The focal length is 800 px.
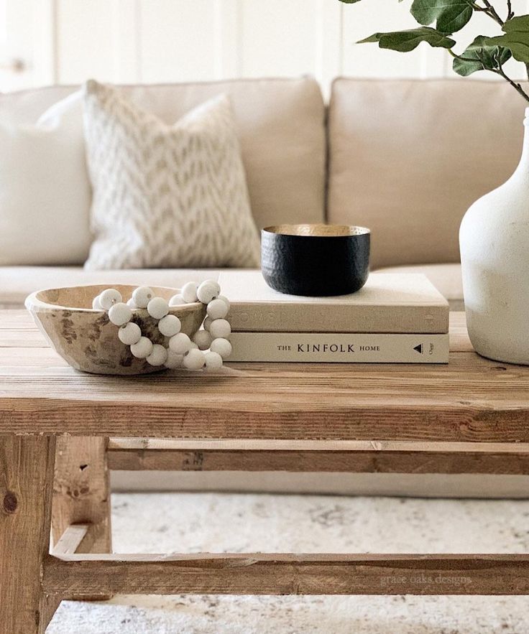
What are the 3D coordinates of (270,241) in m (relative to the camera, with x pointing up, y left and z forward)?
(0.09, -0.01, 0.96)

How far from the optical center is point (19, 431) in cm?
79

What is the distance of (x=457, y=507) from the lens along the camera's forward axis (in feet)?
5.26

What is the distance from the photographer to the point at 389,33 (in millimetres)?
898

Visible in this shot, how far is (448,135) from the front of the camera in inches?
80.0

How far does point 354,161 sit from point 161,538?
3.59ft

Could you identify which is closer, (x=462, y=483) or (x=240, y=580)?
(x=240, y=580)

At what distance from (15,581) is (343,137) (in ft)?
4.92

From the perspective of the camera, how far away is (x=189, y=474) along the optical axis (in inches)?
63.6

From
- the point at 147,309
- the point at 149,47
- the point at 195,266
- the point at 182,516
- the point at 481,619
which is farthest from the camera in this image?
the point at 149,47

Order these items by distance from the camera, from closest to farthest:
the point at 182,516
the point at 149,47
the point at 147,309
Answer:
the point at 147,309 < the point at 182,516 < the point at 149,47

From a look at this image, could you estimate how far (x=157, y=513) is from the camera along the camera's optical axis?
5.16 feet

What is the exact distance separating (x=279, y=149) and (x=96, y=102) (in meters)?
0.48

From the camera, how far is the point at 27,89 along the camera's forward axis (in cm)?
214

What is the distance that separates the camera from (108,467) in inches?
48.4

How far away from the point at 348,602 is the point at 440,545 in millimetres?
272

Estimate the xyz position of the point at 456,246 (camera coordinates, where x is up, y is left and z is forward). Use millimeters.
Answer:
(177, -484, 2004)

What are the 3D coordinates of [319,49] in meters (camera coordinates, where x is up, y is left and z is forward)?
(0.91, -0.19, 2.70)

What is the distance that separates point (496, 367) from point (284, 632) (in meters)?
0.53

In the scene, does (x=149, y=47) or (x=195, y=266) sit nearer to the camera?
(x=195, y=266)

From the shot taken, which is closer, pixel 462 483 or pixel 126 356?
pixel 126 356

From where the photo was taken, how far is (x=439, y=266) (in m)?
1.96

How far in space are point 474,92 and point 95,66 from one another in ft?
4.40
